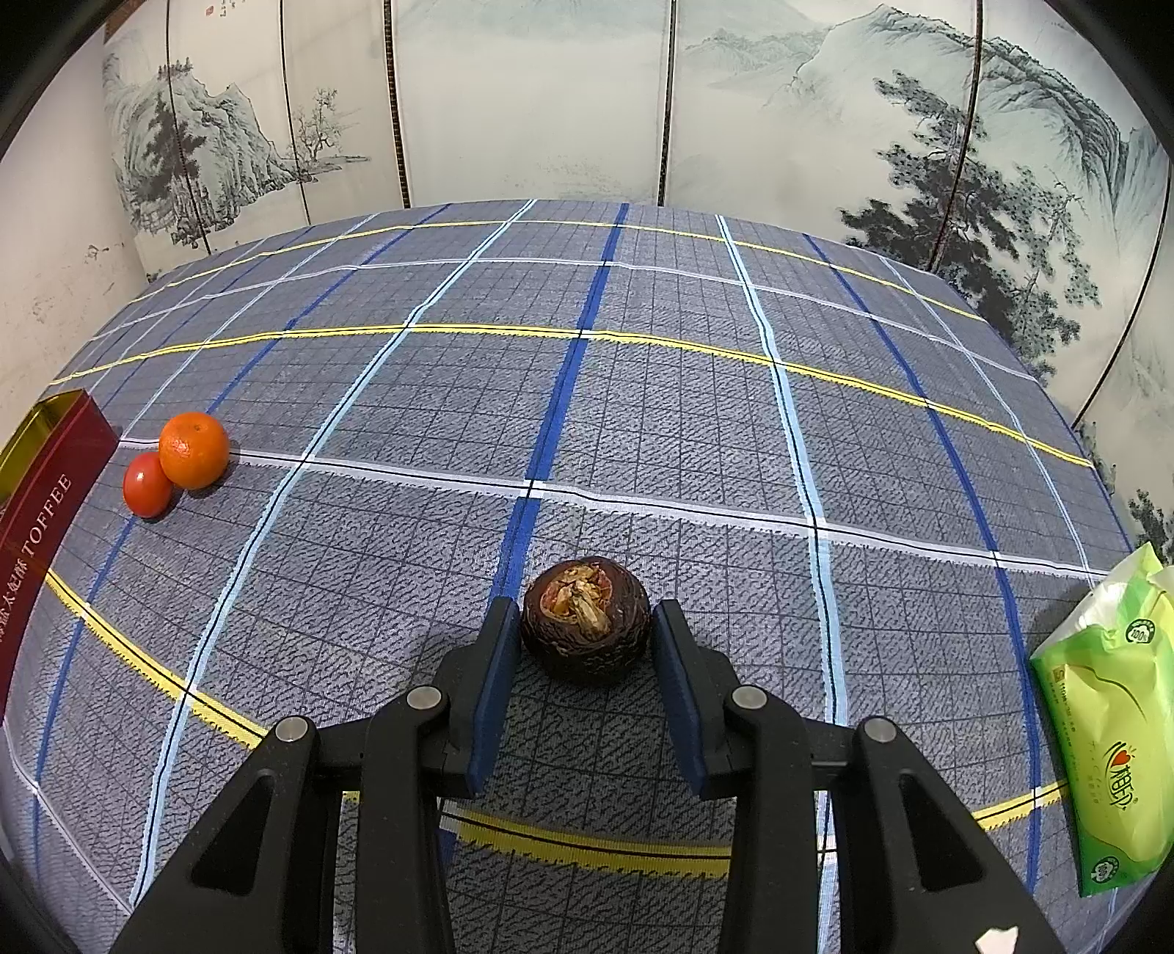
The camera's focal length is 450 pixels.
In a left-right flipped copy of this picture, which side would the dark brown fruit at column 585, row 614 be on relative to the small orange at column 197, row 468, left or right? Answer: left
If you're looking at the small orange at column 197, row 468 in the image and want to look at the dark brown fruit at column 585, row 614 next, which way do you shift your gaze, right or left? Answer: right
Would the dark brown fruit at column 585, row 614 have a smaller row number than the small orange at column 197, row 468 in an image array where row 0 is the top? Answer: no
